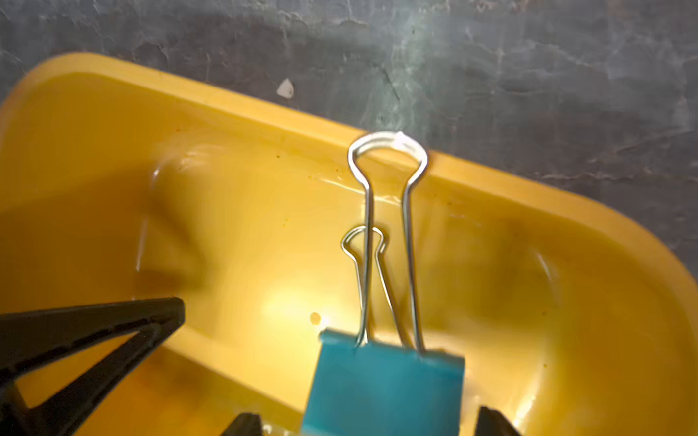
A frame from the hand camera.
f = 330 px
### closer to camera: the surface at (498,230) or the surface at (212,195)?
surface at (498,230)

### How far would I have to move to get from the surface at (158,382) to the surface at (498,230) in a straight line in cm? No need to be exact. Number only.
21

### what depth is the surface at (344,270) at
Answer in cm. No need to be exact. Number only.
17

